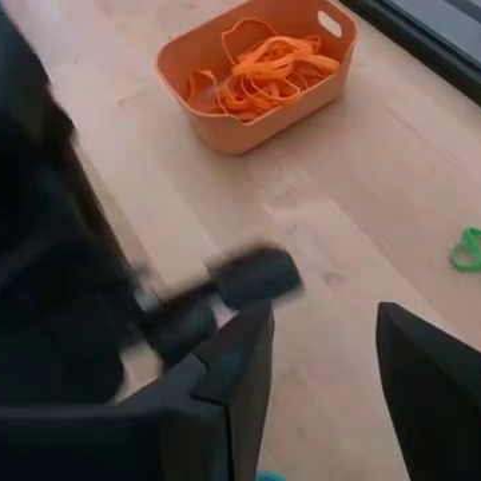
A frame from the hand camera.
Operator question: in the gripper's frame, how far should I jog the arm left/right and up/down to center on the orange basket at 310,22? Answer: Right by 0.3 inches; up by 4.1 inches.
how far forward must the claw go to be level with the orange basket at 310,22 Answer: 13.1 inches.
